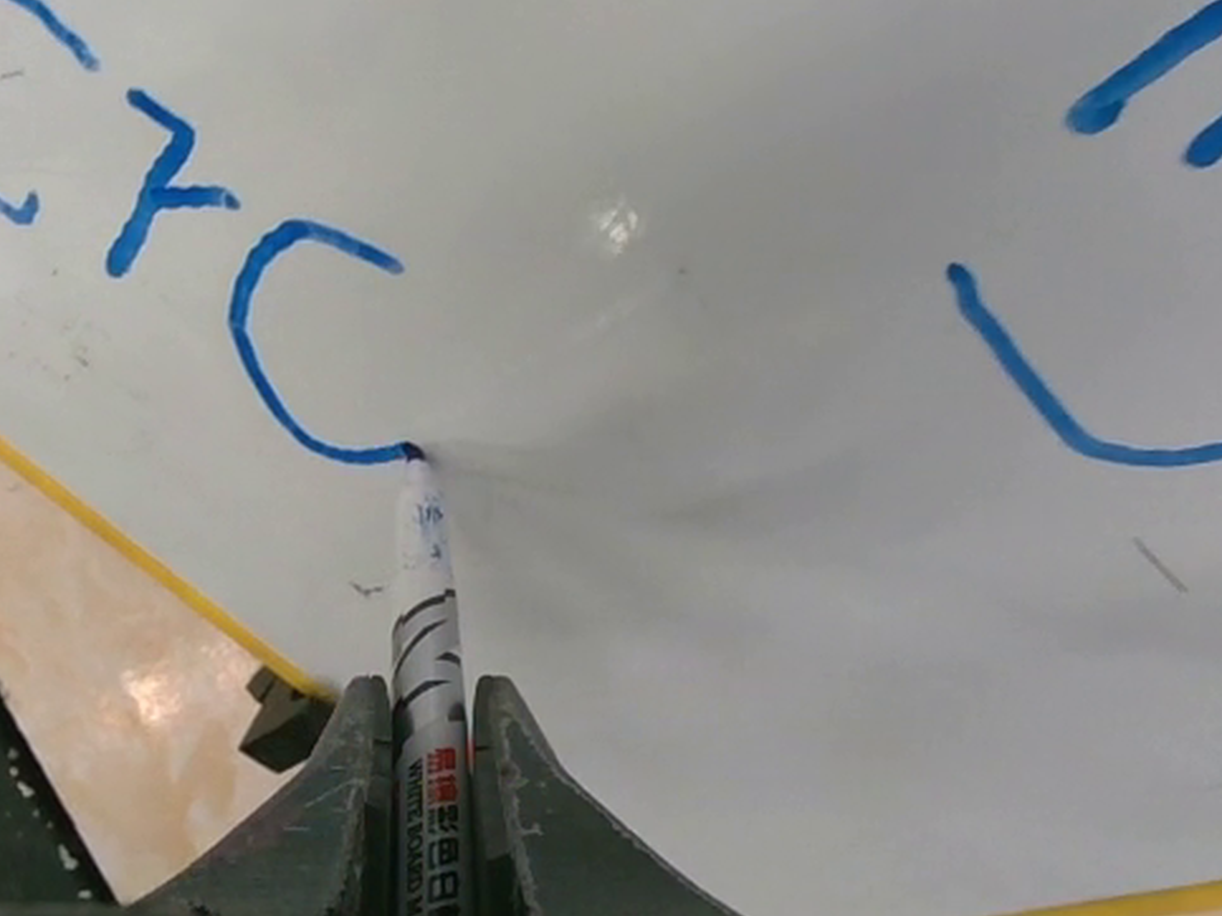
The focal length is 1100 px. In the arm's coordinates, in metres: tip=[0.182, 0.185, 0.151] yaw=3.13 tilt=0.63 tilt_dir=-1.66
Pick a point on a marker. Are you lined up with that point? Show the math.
Marker: pixel (418, 606)
Going straight down, the gripper lands at: (434, 576)
Error right in the picture ≈ -0.004 m
Error up in the picture ≈ 0.010 m, after correcting for the viewing angle (in raw pixels, the point is below the landing spot)
Picture right, in the arm's axes = (cos(yaw), sin(yaw)) = (cos(3.13), sin(3.13)) = (-1.000, 0.012)
Picture up, in the arm's axes = (-sin(yaw), cos(yaw)) = (-0.012, -1.000)
Move = error right × picture right + error up × picture up = -0.004 × (-1.000, 0.012) + 0.010 × (-0.012, -1.000) = (0.004, -0.010) m
Target = tip + move = (0.182, 0.185) + (0.004, -0.010) = (0.186, 0.175) m
Distance to move = √(0.004² + (-0.010)²) = 0.011 m
Lined up (within 0.02 m)? 0.011 < 0.02, so yes
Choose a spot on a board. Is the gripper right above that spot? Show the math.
Board: pixel (927, 294)
Going straight down, the gripper lands at: (434, 576)
Error right in the picture ≈ 0.058 m
Error up in the picture ≈ 0.054 m
Picture right, in the arm's axes = (cos(yaw), sin(yaw)) = (cos(3.13), sin(3.13)) = (-1.000, 0.012)
Picture up, in the arm's axes = (-sin(yaw), cos(yaw)) = (-0.012, -1.000)
Move = error right × picture right + error up × picture up = 0.058 × (-1.000, 0.012) + 0.054 × (-0.012, -1.000) = (-0.059, -0.053) m
Target = tip + move = (0.182, 0.185) + (-0.059, -0.053) = (0.123, 0.132) m
Distance to move = √((-0.059)² + (-0.053)²) = 0.079 m
Lined up (within 0.02 m)? 0.079 ≥ 0.02, so no
